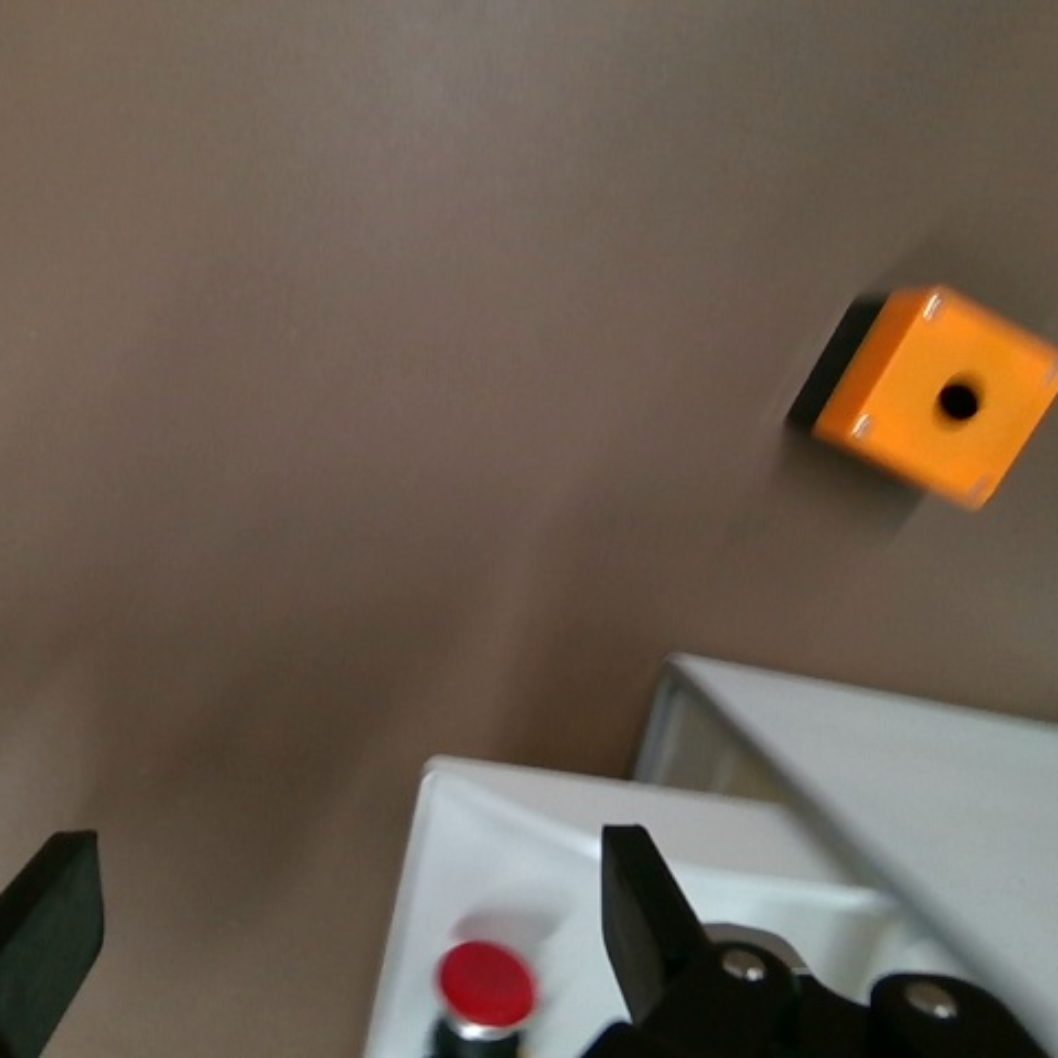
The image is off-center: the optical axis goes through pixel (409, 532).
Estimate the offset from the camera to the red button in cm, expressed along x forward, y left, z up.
(29.3, -2.6, -15.4)

